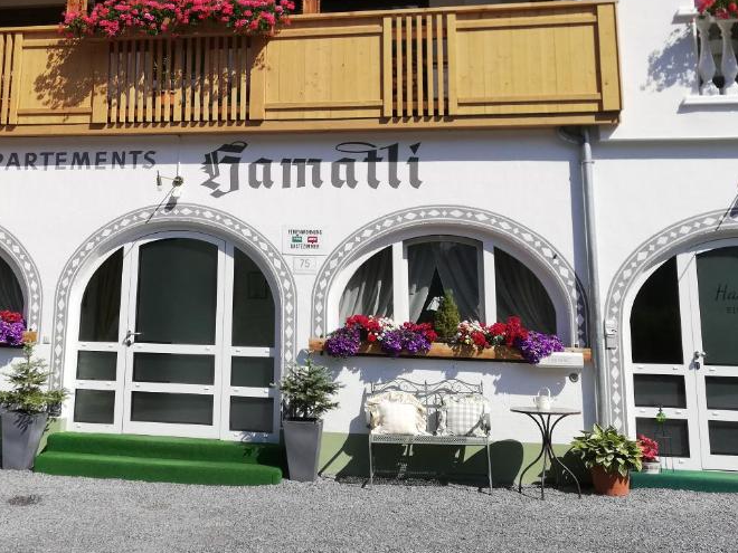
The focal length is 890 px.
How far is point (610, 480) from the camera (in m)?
7.37
